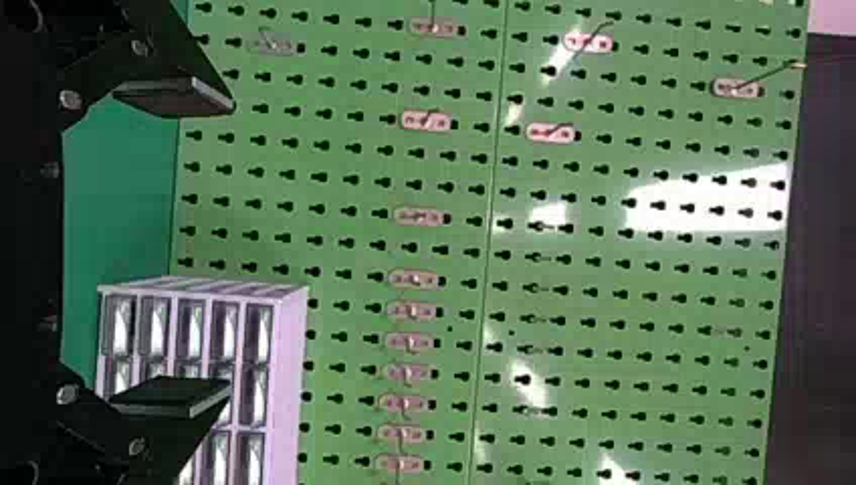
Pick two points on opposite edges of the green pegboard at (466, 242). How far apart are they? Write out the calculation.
Actual size ~ 99.0 cm
Opposite edges: (174, 242), (782, 242)
Size in the image = 782 - 174 = 608 px
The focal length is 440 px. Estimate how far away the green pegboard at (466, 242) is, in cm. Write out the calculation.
Depth = focal length * actual size / size in the image = 440 * 99.0 / 608 = 71.6 cm
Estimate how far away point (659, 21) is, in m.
0.701
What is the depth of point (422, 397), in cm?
70.4
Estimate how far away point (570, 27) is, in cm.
69.7
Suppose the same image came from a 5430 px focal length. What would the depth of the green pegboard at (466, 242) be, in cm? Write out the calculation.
Depth = focal length * actual size / size in the image = 5430 * 99.0 / 608 = 884.2 cm
